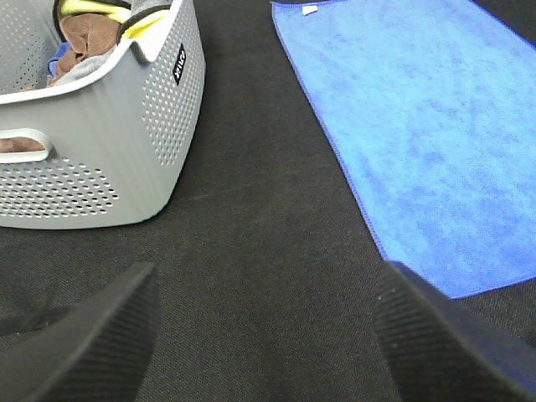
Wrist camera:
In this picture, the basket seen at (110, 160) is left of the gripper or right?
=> Aligning the TCP with the basket seen at (110, 160) requires a shift to the left.
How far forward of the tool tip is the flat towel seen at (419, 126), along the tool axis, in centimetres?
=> The axial distance from the jaws to the flat towel seen at (419, 126) is 40cm.
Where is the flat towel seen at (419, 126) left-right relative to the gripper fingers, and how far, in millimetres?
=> The side offset from the fingertips to the flat towel seen at (419, 126) works out to 194mm to the right.
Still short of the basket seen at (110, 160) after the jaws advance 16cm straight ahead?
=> yes
